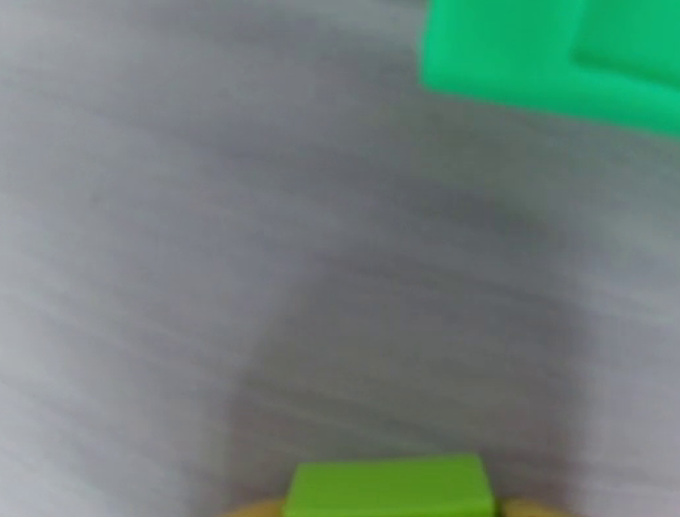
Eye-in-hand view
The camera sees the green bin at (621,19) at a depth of 4.9 cm.
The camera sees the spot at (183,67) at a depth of 8.9 cm.
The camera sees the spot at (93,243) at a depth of 9.3 cm.
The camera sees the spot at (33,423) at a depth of 9.8 cm.
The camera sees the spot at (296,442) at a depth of 9.4 cm.
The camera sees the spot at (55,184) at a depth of 9.3 cm.
